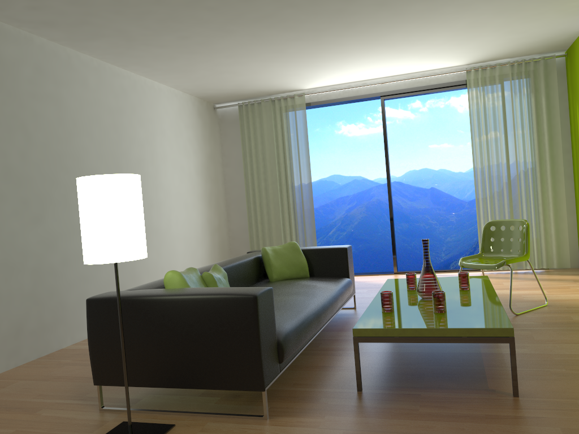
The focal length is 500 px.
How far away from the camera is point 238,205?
7475 millimetres

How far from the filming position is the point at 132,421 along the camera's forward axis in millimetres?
2577

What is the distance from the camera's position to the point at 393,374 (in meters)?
2.95

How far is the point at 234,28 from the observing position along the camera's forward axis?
440cm

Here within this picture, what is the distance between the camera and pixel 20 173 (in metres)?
3.93

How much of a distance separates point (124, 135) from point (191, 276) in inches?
107

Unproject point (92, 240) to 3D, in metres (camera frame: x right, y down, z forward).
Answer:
(-0.88, 0.10, 2.24)

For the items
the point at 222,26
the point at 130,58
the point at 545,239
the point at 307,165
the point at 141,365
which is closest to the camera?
the point at 141,365

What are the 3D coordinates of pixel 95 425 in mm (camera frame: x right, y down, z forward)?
(-988, 1065, 2557)

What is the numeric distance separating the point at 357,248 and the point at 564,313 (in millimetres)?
9021

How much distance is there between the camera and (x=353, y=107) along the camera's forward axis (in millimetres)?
12946

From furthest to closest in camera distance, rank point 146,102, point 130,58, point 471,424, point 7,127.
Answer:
1. point 146,102
2. point 130,58
3. point 7,127
4. point 471,424

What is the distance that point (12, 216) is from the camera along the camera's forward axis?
12.6 feet

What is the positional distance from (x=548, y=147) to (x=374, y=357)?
4162mm

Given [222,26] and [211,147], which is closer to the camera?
[222,26]

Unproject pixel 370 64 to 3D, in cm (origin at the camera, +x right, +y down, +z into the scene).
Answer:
(95, -180, 593)

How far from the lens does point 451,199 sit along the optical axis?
40.9 feet

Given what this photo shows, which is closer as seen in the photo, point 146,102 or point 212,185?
point 146,102

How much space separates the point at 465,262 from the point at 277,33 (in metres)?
2.68

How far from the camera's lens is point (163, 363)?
2595mm

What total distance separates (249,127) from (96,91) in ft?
8.92

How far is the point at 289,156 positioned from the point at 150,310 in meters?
4.74

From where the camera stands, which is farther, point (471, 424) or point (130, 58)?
point (130, 58)
